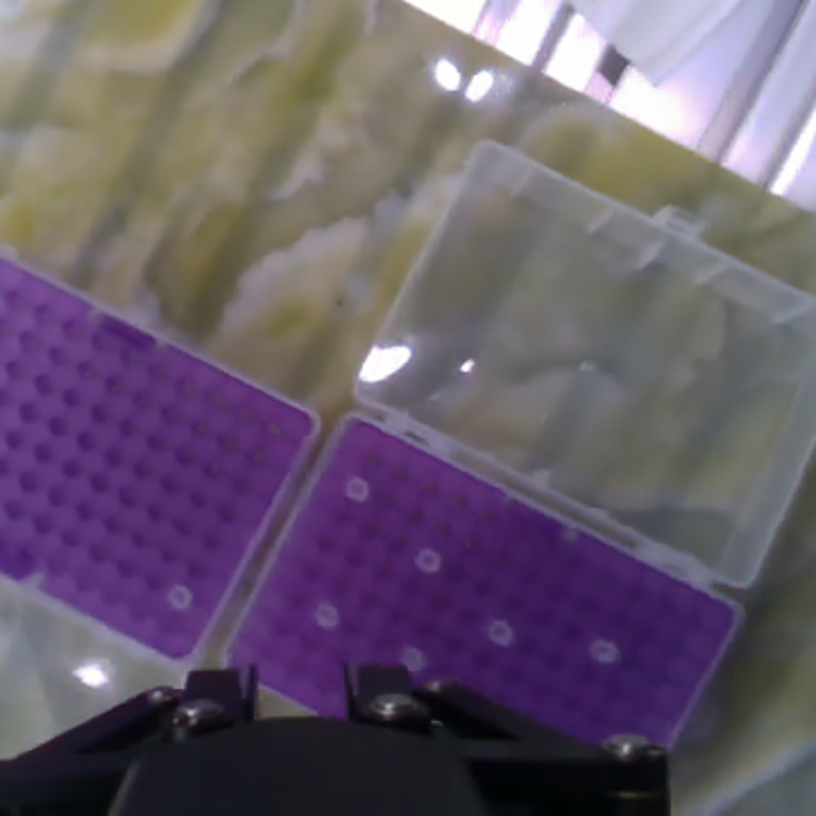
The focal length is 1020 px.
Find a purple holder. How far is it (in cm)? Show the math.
Position in the image: (431, 579)
Endpoints: (286, 539), (676, 730)
Size in the image = √((676 - 286)² + (730 - 539)²) = 434 px
Physical size ≈ 11.8 cm
Depth = focal length · physical size / size in the image = 1020 · 11.8 / 434 = 27.7 cm
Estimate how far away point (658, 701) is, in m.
0.278
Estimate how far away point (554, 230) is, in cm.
32.2
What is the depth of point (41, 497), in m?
0.287
